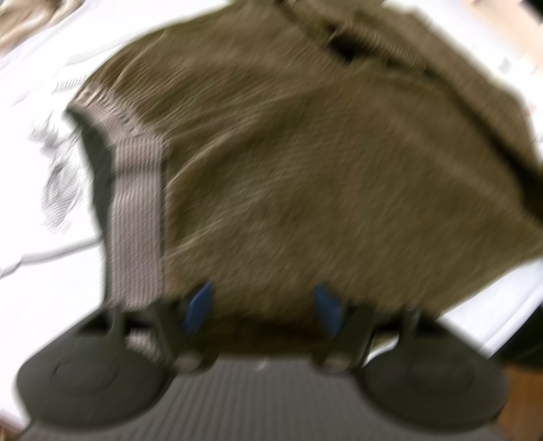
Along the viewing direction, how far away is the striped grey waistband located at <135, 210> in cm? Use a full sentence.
The distance between the lens and the striped grey waistband located at <135, 210> is 16.7 cm.
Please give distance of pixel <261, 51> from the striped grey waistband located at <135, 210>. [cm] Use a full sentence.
Going straight from pixel <261, 51> to the striped grey waistband located at <135, 210> covers 22.1 cm.
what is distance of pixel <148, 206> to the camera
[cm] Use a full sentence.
Along the camera's viewing axis, pixel <148, 206> is 17.1 cm out.
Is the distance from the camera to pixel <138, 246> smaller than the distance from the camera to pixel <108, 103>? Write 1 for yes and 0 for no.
1
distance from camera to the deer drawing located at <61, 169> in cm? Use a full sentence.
The depth at the deer drawing located at <61, 169> is 20.4 cm.
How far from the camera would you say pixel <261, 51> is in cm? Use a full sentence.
The z-distance from the camera to pixel <261, 51> is 24.3 cm.
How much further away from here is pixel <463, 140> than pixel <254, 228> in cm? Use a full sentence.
The front-to-back separation from pixel <254, 228> back to pixel <463, 140> is 4.5 cm.
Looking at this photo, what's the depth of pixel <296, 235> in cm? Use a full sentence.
From where the picture was taken, pixel <296, 235> is about 18.0 cm away.
